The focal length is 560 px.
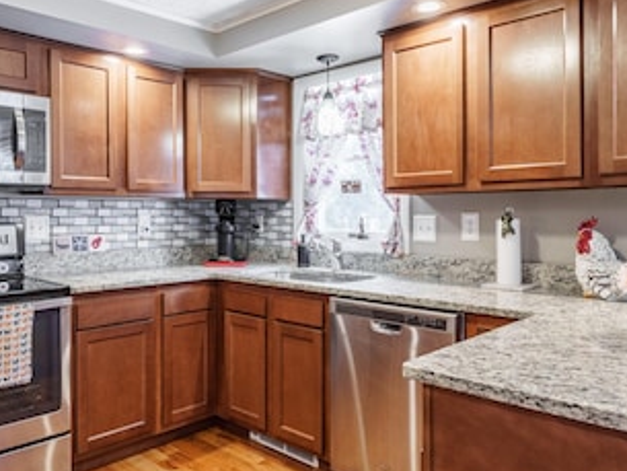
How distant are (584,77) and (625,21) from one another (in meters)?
0.22

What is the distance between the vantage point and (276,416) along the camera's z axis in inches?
111

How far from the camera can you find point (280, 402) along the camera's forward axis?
2.81 metres

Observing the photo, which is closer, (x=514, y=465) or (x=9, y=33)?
(x=514, y=465)

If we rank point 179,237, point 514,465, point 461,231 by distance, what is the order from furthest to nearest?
1. point 179,237
2. point 461,231
3. point 514,465

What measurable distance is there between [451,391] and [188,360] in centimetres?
207

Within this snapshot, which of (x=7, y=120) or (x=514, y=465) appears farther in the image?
(x=7, y=120)

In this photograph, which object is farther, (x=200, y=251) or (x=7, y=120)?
(x=200, y=251)

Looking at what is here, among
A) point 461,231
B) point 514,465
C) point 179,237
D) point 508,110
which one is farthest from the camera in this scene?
point 179,237

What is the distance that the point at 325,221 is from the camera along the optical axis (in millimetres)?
3495

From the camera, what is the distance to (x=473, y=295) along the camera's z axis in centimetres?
234

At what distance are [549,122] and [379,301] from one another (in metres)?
0.98

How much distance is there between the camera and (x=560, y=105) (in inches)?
86.7

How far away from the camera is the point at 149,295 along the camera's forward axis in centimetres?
281

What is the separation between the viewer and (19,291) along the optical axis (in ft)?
7.70

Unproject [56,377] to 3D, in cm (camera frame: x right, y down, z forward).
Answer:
(-114, 63, 245)

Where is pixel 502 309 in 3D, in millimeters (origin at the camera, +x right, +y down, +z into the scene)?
(669, 263, 2050)

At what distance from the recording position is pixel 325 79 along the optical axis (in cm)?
347

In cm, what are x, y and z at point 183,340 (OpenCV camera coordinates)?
(-70, 56, 297)

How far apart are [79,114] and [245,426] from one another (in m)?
1.86

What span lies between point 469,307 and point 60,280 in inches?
76.9

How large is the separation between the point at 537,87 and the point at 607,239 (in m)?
0.69

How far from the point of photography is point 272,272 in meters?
3.17
